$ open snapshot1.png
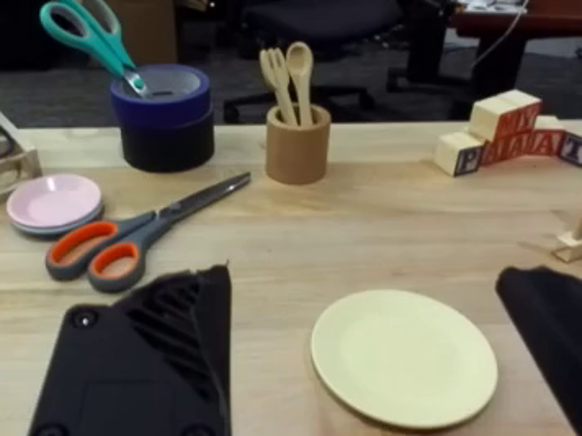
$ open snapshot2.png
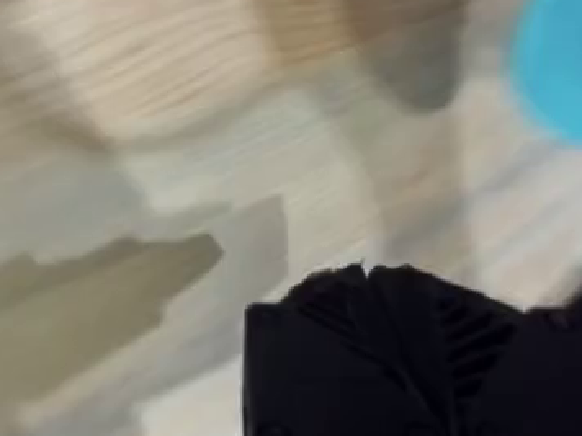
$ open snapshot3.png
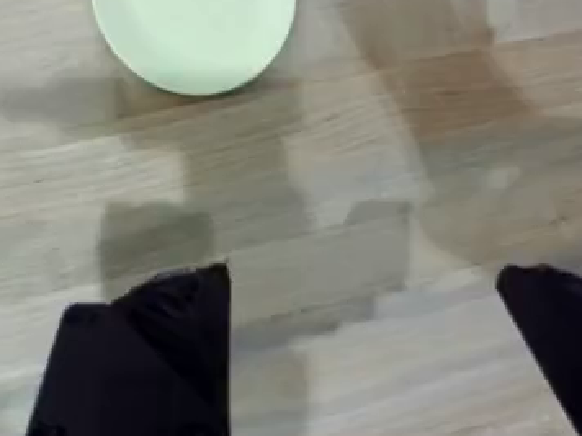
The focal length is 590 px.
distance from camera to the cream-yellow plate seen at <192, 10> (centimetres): 34
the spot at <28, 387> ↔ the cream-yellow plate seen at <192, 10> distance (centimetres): 24
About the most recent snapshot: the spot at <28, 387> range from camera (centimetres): 34
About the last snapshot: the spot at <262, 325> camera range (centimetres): 37
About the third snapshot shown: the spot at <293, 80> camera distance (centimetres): 36
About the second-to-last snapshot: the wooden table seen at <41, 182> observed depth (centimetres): 18
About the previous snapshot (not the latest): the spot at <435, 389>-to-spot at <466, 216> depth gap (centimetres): 21
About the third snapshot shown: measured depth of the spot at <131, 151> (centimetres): 34
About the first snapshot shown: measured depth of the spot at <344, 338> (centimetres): 40
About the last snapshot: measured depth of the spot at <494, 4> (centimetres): 39
